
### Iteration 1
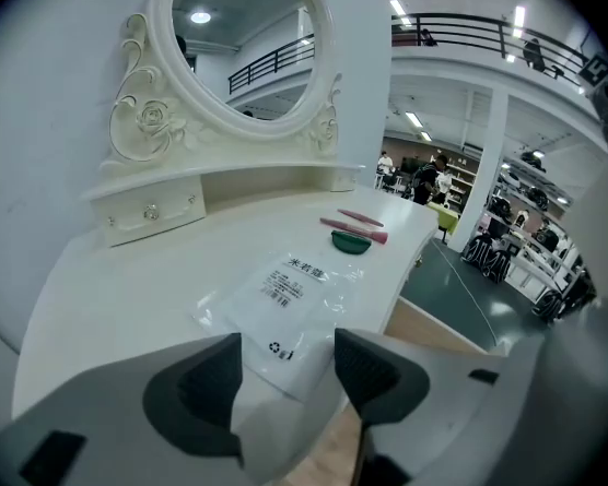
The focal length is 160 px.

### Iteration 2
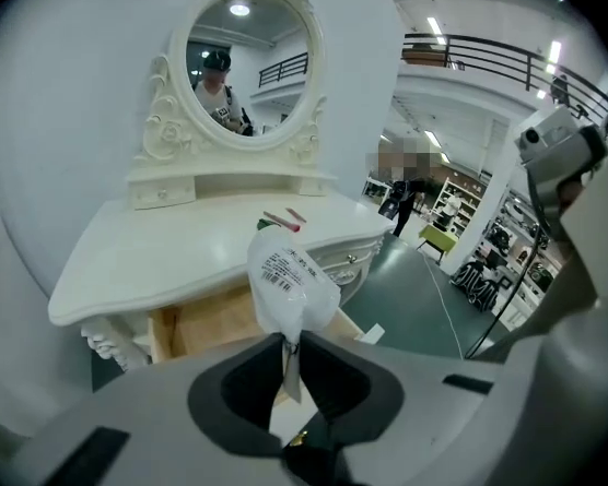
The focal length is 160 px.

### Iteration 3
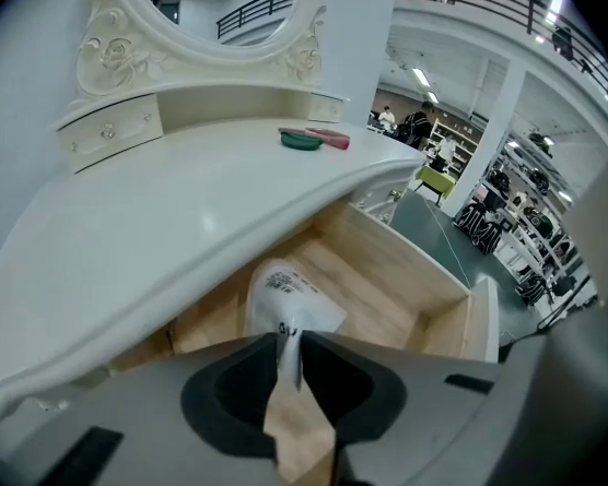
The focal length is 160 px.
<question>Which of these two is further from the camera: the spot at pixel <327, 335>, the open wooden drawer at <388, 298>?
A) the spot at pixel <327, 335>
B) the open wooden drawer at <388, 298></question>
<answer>B</answer>
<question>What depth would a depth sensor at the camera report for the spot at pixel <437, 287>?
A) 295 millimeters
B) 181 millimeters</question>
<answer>B</answer>
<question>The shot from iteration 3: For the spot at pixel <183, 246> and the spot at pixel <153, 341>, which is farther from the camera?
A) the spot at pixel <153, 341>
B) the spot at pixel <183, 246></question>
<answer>A</answer>
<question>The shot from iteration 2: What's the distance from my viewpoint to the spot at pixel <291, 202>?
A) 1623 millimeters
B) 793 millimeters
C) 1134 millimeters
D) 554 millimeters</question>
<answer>D</answer>
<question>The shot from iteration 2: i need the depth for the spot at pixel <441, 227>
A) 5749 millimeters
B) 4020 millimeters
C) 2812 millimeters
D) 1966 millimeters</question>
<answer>C</answer>
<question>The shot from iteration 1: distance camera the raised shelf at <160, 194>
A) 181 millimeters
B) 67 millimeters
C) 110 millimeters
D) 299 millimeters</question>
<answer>A</answer>
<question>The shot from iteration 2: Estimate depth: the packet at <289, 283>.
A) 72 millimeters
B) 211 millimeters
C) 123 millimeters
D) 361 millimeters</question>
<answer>C</answer>
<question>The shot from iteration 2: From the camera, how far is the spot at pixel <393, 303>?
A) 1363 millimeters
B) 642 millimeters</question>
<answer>A</answer>
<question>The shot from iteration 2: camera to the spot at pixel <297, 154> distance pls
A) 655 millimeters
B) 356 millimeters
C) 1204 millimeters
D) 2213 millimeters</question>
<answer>A</answer>
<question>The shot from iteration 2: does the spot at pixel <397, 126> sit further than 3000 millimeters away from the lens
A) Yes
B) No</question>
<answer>A</answer>
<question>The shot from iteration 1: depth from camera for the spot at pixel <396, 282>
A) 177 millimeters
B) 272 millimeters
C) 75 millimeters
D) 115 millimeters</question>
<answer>A</answer>
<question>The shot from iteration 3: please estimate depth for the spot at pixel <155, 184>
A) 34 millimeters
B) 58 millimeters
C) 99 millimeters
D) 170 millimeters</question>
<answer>C</answer>
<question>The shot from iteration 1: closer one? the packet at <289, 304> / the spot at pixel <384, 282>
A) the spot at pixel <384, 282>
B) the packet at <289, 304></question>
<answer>B</answer>
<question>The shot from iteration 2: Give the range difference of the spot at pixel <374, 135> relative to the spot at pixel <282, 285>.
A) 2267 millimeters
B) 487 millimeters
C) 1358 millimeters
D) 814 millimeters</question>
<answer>D</answer>
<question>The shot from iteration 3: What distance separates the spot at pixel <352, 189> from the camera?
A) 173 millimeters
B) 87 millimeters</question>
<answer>A</answer>
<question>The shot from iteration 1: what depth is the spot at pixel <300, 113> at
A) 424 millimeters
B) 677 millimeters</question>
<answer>A</answer>
